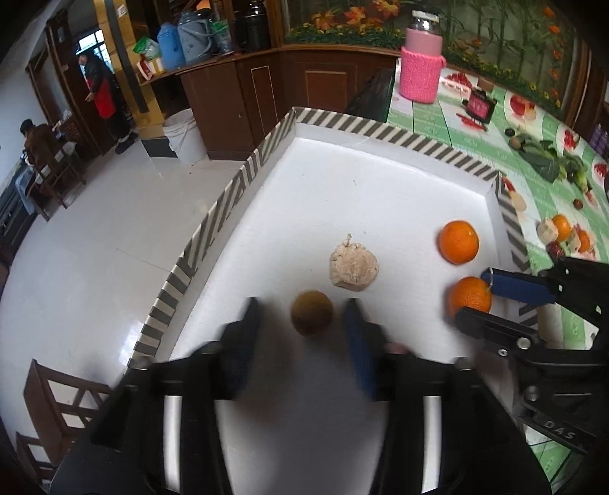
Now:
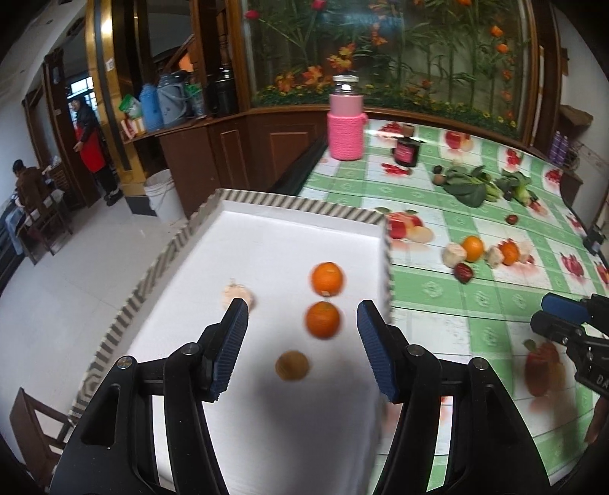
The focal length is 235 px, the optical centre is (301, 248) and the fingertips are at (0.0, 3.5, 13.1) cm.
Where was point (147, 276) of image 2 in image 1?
[201, 230]
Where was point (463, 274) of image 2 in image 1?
[558, 255]
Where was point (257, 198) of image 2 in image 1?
[350, 124]
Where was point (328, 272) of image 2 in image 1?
[469, 235]
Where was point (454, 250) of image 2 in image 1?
[551, 227]
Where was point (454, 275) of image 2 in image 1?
[548, 253]
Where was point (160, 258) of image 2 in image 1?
[220, 199]
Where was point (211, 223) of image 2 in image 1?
[283, 153]
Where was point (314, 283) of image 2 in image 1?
[449, 246]
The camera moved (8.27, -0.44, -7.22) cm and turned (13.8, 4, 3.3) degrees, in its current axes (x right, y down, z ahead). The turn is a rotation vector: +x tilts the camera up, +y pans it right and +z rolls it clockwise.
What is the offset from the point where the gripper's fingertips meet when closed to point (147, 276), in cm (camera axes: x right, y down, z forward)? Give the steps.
Match in image 1: (201, 230)
Lens distortion: too large to triangulate
Estimated depth ≈ 19.0 cm
Right of the camera ≈ -14.8 cm
Down from the camera ≈ 2.6 cm
Offset = (right, down, depth) - fingertips = (-14.8, 2.6, 19.0) - (0.0, 3.5, 13.1) = (-14.8, -0.9, 5.9) cm
Would the fingertips close on that exact spot? no
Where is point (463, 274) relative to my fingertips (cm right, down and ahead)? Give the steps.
Match in image 1: (558, 255)
Lens distortion: too large to triangulate
Estimated depth ≈ 22.2 cm
Right of the camera ≈ 18.5 cm
Down from the camera ≈ 3.0 cm
Offset = (right, down, depth) - fingertips = (18.5, 3.0, 22.2) - (0.0, 3.5, 13.1) = (18.5, -0.5, 9.1) cm
Would the fingertips close on that exact spot? no
